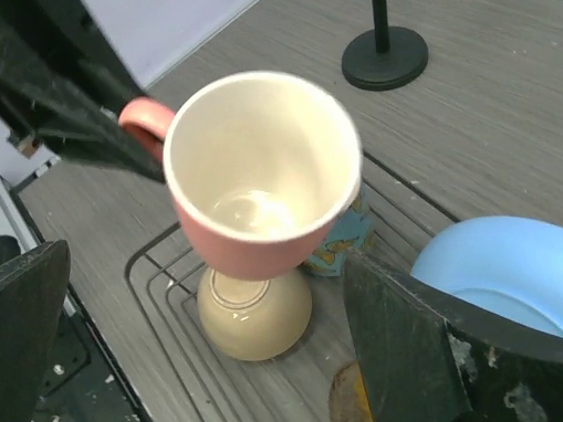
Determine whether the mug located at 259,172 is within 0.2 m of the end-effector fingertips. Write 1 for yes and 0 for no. 1
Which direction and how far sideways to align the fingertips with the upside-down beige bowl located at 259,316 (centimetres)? Right: 4.6 cm.
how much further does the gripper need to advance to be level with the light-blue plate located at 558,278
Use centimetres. 5.5 cm.
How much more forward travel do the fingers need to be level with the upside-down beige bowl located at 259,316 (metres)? 0.110 m.
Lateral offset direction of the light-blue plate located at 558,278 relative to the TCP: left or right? Right.
